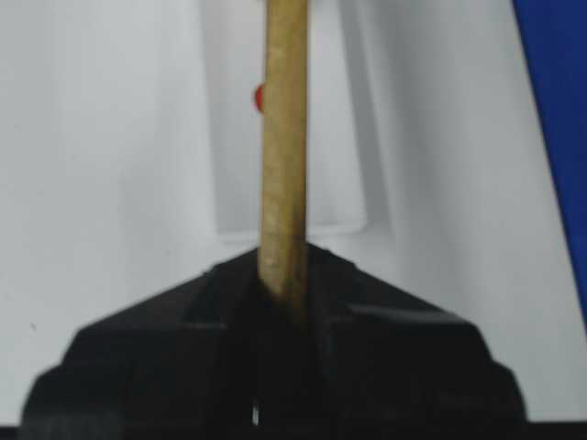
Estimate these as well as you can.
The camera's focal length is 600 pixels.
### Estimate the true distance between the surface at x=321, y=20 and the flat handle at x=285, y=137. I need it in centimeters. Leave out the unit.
14.5

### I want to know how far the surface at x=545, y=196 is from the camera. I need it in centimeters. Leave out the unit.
25.5

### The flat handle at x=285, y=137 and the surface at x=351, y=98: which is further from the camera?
surface at x=351, y=98

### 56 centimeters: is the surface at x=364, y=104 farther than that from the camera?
No.

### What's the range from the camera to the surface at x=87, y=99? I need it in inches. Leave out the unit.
9.9

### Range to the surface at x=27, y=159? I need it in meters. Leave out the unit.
0.244

